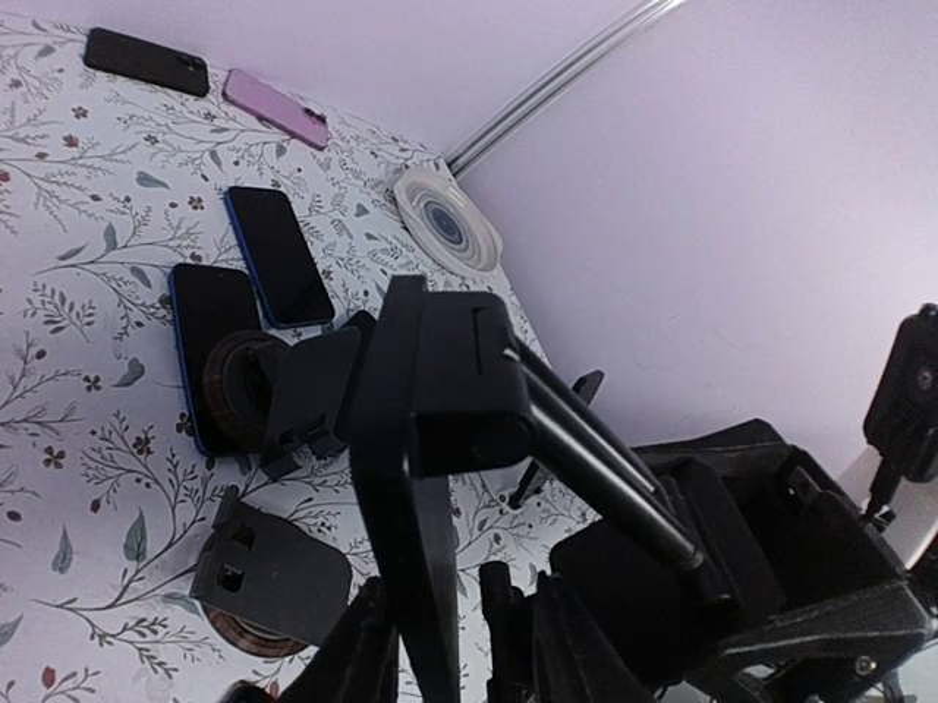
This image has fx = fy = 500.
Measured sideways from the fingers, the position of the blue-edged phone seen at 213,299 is 7.3 inches to the left.
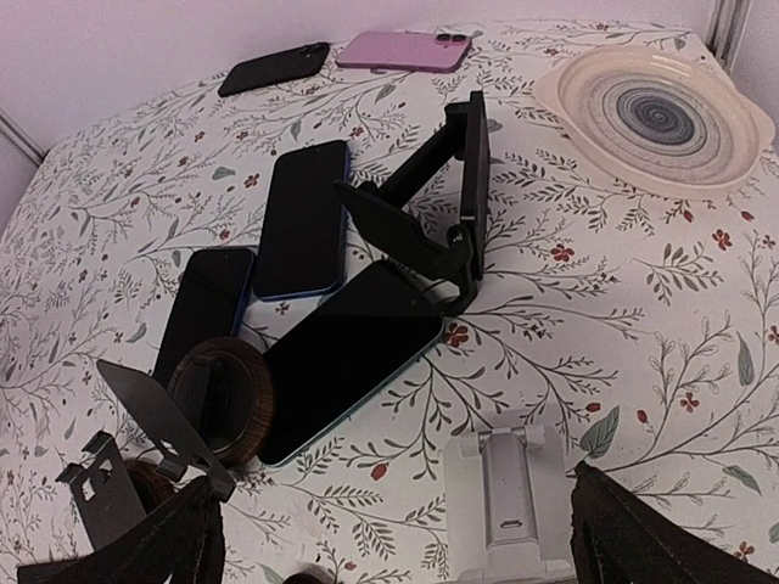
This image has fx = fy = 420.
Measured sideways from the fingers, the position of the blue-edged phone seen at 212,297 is 5.5 inches to the left.
